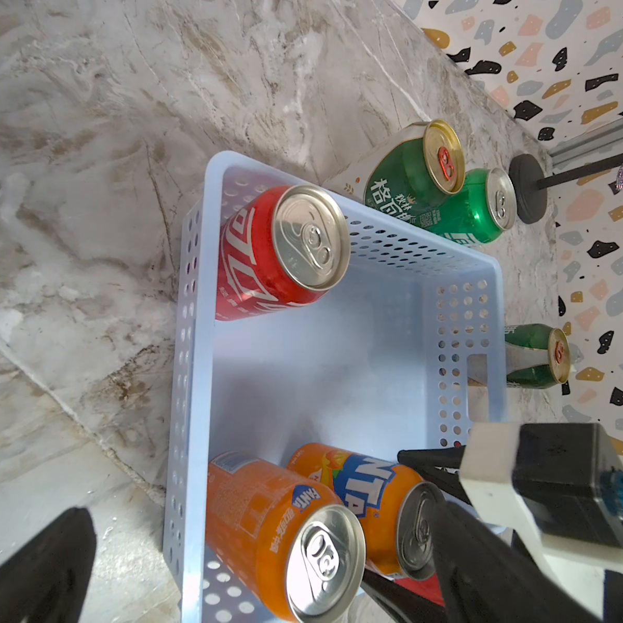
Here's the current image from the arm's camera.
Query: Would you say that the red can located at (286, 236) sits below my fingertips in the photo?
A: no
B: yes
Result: A
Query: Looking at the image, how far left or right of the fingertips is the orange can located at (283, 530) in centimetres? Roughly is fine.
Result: 1 cm to the right
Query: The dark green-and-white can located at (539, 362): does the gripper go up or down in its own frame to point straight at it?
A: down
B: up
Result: A
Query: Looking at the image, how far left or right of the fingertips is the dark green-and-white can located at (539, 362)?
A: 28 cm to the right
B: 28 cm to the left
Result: A
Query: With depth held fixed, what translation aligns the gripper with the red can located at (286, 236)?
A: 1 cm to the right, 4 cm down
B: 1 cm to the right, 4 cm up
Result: B
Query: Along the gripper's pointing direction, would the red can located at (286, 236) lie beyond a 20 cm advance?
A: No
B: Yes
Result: A
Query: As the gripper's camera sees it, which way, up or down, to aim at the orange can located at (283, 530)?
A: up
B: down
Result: B
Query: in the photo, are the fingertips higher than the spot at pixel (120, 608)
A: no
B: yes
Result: B
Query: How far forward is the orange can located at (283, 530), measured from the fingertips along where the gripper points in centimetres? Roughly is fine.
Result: 5 cm
